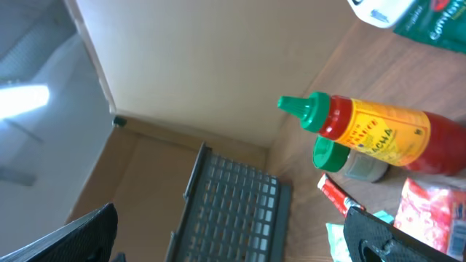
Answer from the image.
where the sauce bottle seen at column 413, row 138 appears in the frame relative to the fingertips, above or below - above
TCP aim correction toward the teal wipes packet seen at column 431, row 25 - 0.245 meters right, 0.070 meters up
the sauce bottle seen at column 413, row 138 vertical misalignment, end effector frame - 0.023 meters down
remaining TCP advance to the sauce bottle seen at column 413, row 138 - 0.119 meters
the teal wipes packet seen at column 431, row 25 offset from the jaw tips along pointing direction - 0.246 meters
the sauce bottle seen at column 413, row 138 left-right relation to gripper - right
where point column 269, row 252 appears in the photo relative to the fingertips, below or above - below
